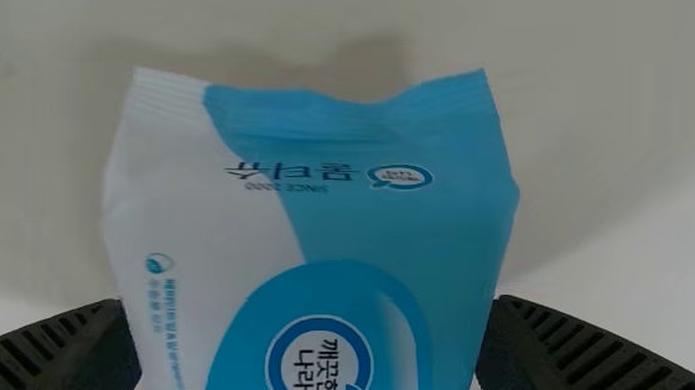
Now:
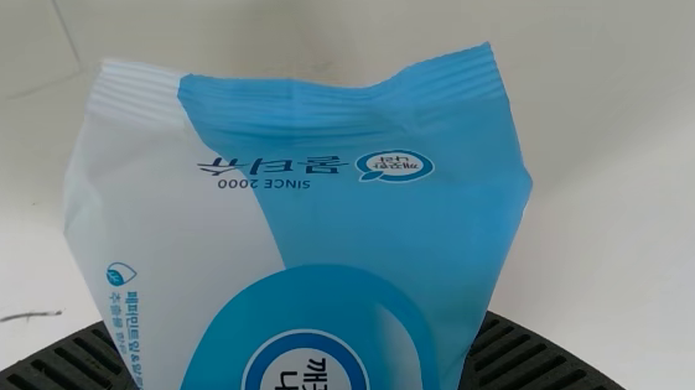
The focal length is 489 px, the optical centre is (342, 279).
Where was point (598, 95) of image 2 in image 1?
[606, 108]
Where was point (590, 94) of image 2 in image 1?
[596, 107]
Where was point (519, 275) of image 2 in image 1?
hidden
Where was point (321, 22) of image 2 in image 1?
[294, 20]
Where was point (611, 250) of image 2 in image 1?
[615, 277]
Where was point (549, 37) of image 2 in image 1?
[553, 42]
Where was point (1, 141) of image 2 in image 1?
out of view
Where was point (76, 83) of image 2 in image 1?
out of view
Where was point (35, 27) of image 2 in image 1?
out of view
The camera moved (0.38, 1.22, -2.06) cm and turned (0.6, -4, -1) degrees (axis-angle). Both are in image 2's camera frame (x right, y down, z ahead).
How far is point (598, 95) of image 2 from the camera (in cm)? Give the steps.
Match in image 1: (606, 108)
Lens distortion: small
With the camera's turn undone = (606, 108) rotated by (-0.6, 4, 1) degrees = (654, 112)
Disparity in x = 654 - 598 = 56 px
Pixels from centre = 654 - 342 = 312 px
Depth = (focal length × move right - pixels from centre × move ahead) / disparity = (489 × 0.38 - 312 × (-2.06)) / 56 = (185.82 - (-642.72)) / 56 = 828.54 / 56 = 14.8 cm
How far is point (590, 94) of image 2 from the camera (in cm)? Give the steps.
Match in image 1: (596, 107)
Lens distortion: small
With the camera's turn undone = (596, 107) rotated by (-0.6, 4, 1) degrees = (643, 111)
Disparity in x = 643 - 590 = 53 px
Pixels from centre = 643 - 342 = 301 px
Depth = (focal length × move right - pixels from centre × move ahead) / disparity = (489 × 0.38 - 301 × (-2.06)) / 53 = (185.82 - (-620.06)) / 53 = 805.88 / 53 = 15.2 cm
